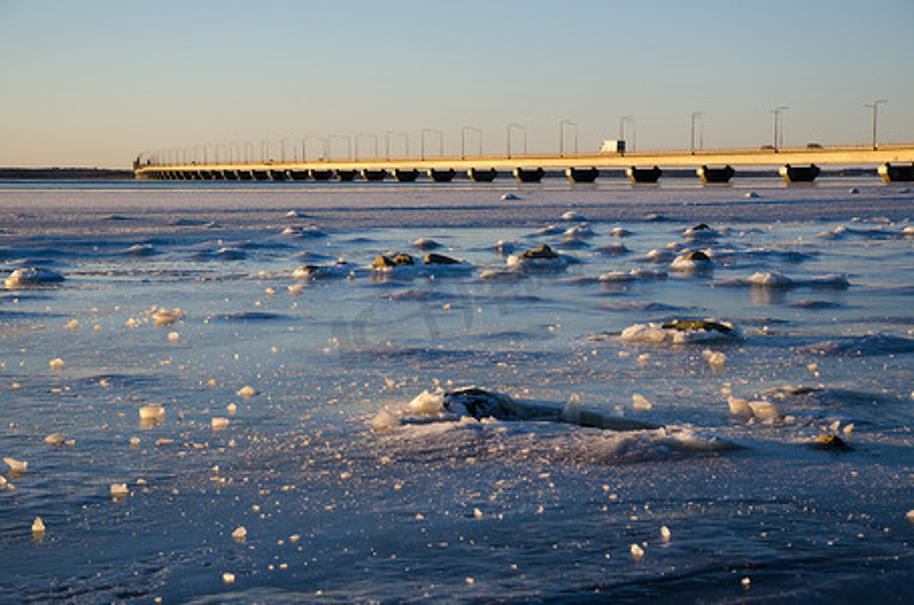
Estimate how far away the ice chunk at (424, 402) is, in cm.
707.8
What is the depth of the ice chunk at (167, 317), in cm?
1262.5
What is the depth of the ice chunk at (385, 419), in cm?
679.3
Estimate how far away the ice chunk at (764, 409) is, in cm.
712.1
